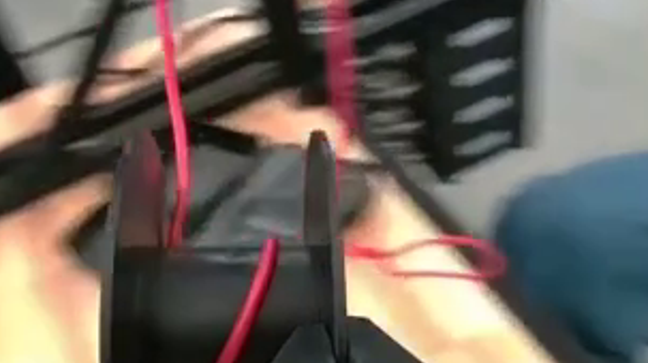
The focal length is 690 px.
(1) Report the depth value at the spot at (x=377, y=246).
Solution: The spot at (x=377, y=246) sits about 45.9 centimetres away.
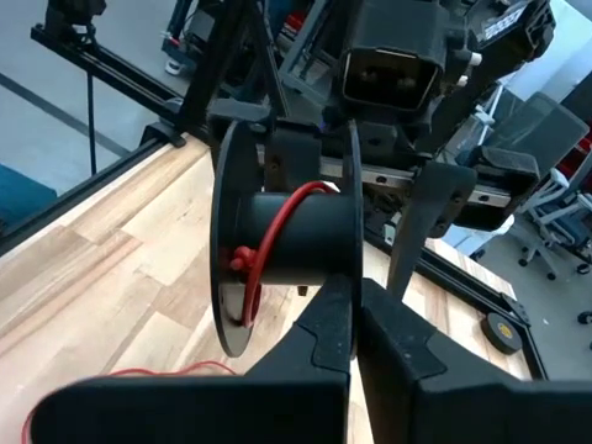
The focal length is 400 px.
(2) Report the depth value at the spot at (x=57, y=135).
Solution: The spot at (x=57, y=135) sits about 166.0 centimetres away.
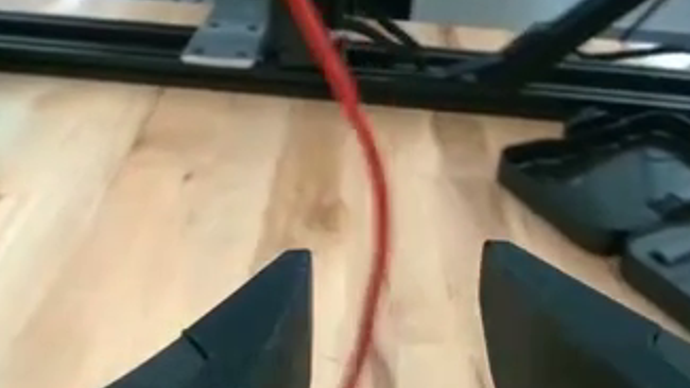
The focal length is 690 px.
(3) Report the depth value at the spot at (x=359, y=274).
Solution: The spot at (x=359, y=274) sits about 33.7 centimetres away.
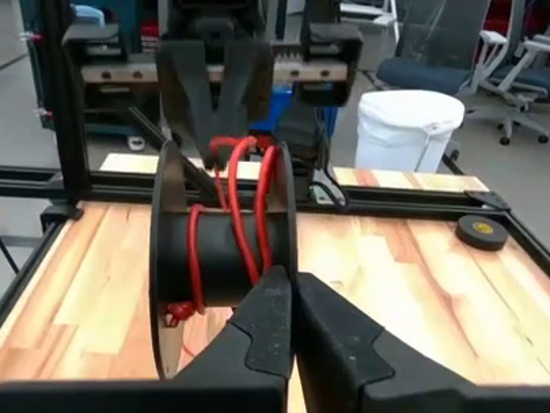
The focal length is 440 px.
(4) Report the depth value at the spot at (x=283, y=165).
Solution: The spot at (x=283, y=165) sits about 13.0 centimetres away.
